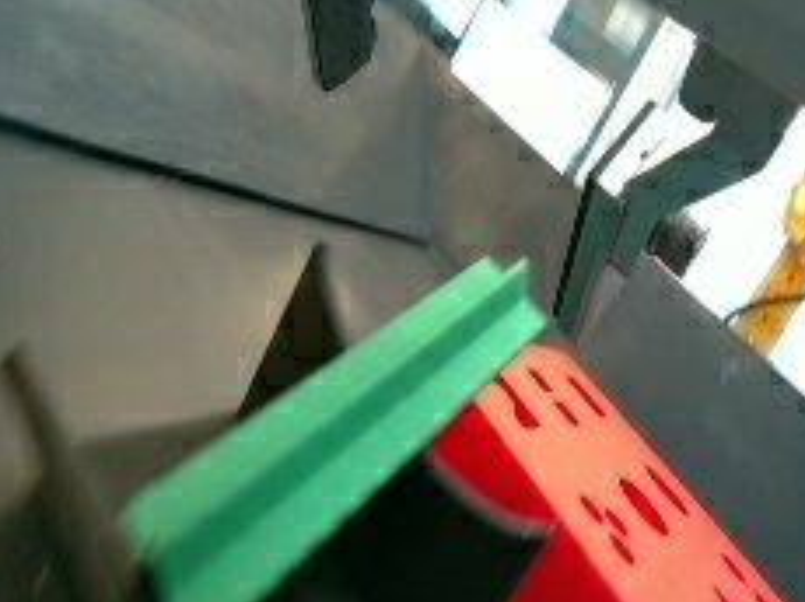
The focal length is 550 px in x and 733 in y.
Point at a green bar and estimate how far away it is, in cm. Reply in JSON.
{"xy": [225, 526], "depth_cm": 13.3}
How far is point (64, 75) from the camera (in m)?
0.301
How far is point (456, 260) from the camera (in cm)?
65.3
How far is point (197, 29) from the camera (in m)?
0.387
